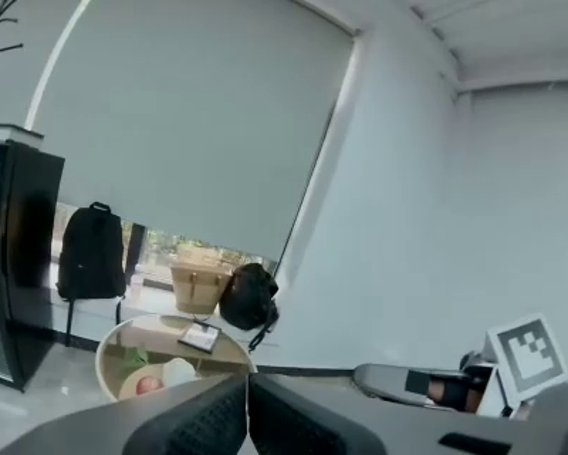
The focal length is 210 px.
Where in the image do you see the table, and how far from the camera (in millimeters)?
(115, 349), 562 millimeters

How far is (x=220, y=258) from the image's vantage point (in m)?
1.443

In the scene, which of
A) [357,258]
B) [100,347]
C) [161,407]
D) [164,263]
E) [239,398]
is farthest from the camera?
[357,258]

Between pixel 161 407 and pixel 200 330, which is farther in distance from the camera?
pixel 200 330

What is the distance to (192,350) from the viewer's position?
750 millimetres

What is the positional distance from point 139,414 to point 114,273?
1251 mm

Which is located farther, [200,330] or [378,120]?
[378,120]

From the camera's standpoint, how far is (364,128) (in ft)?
4.455

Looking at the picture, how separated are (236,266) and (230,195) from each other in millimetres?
490

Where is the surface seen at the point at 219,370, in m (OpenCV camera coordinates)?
(-0.247, 0.569, 0.711)

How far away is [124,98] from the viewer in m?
0.995

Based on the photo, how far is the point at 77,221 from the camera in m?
0.827

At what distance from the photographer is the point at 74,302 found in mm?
804

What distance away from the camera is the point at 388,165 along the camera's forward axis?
1466 mm

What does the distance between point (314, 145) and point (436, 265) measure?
131.5 cm

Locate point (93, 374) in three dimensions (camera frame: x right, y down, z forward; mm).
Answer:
(-1043, 781, 720)

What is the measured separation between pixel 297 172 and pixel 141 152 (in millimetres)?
985

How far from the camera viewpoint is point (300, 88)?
141.3 cm
